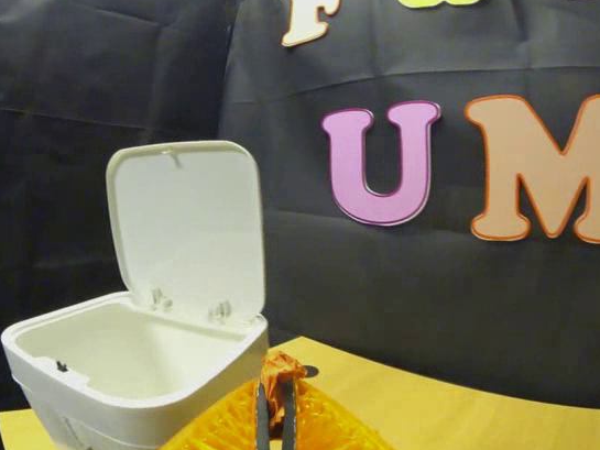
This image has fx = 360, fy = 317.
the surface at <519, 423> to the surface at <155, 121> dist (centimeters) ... 126.6
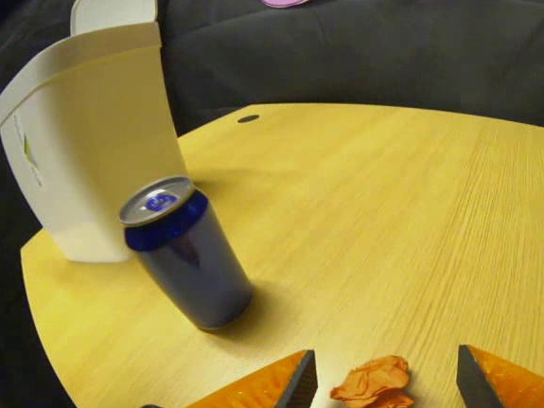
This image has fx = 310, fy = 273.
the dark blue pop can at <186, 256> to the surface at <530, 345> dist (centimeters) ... 22.6
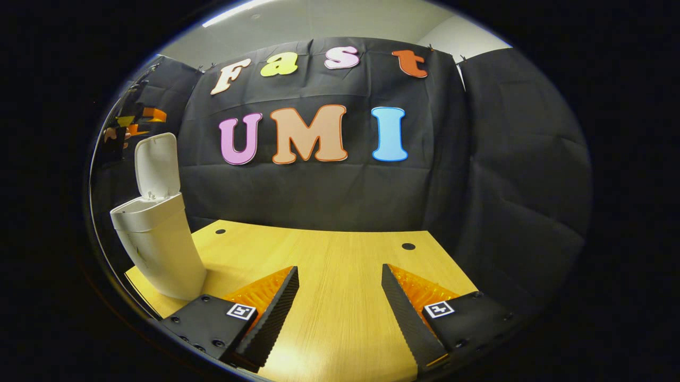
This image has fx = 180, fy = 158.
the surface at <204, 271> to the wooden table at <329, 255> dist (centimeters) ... 42.1
